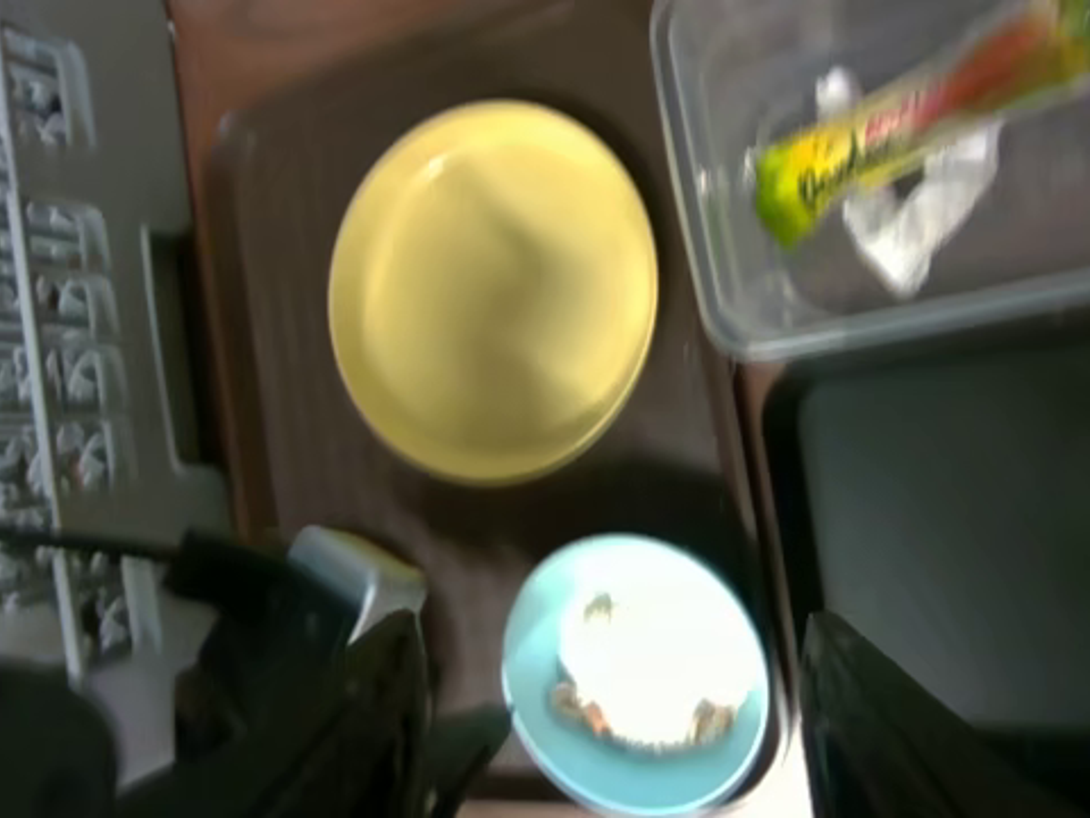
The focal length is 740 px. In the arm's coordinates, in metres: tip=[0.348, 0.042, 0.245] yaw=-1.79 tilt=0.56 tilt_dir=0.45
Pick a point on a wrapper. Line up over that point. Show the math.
Wrapper: pixel (929, 103)
Where the gripper would land: (809, 488)
Error right in the picture ~ 0.046 m
Error up in the picture ~ 0.144 m
Picture right, in the arm's axes = (cos(yaw), sin(yaw)) = (cos(-1.79), sin(-1.79)) = (-0.217, -0.976)
Picture up, in the arm's axes = (-sin(yaw), cos(yaw)) = (0.976, -0.217)
Move = error right * picture right + error up * picture up = 0.046 * (-0.217, -0.976) + 0.144 * (0.976, -0.217) = (0.131, -0.076) m
New position = tip + move = (0.348, 0.042) + (0.131, -0.076) = (0.479, -0.034) m
Length of the move = sqrt(0.131**2 + (-0.076)**2) = 0.151 m
Lined up already (within 0.02 m)? 0.151 >= 0.02, so no
